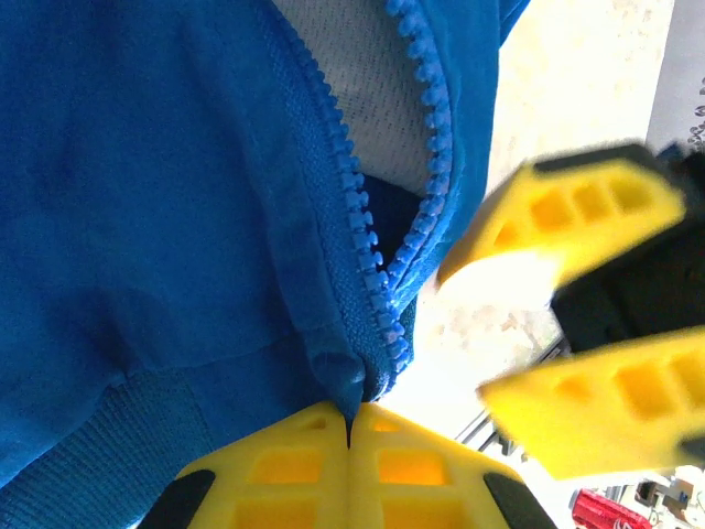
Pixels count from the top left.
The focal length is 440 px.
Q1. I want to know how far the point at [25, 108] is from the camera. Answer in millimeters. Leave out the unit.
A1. 84

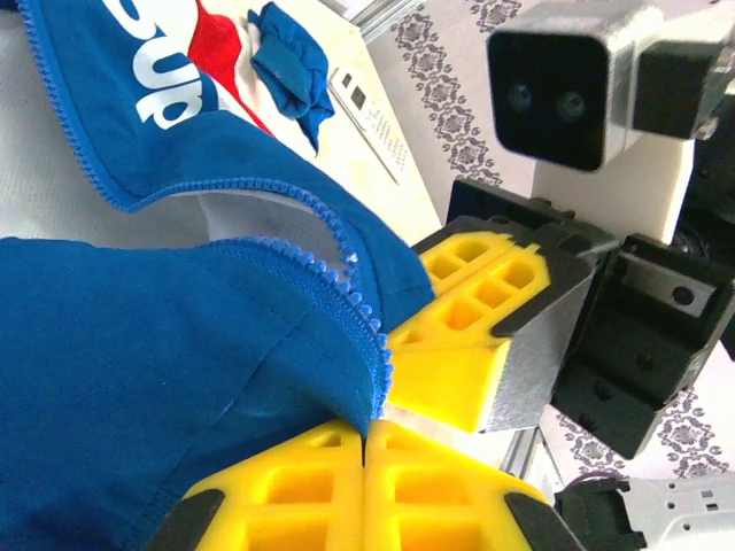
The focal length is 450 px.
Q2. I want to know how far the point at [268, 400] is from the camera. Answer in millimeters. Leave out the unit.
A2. 85

